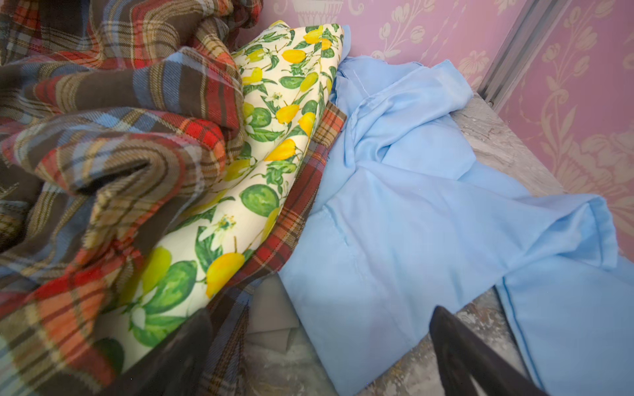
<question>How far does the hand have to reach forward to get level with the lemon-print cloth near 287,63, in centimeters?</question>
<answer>It's 18.8 cm.</answer>
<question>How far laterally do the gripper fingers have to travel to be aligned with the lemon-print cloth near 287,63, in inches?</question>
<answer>Estimate: 1.1 in left.</answer>
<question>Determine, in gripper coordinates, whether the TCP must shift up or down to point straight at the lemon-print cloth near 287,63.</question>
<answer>Shift up.</answer>
